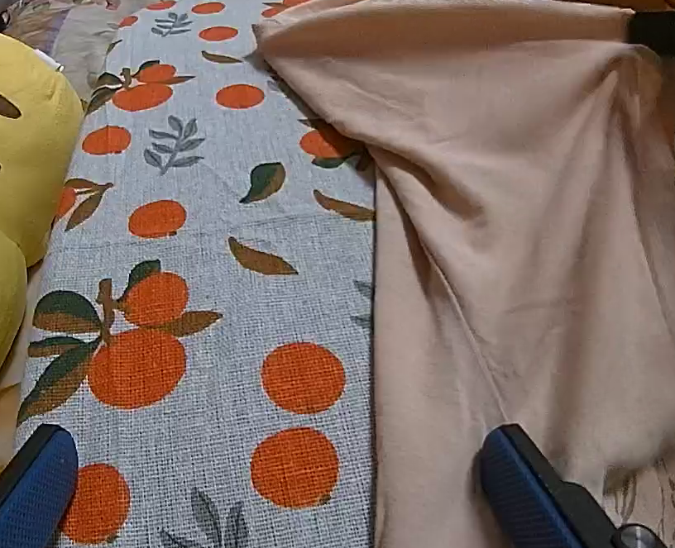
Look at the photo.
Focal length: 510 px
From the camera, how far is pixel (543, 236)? 5.8 inches.
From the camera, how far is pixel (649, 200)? 6.0 inches.
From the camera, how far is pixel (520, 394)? 4.7 inches.
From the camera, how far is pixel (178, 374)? 4.7 inches.
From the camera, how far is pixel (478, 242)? 5.8 inches.
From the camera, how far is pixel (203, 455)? 4.2 inches.
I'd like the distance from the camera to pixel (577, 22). 6.6 inches.
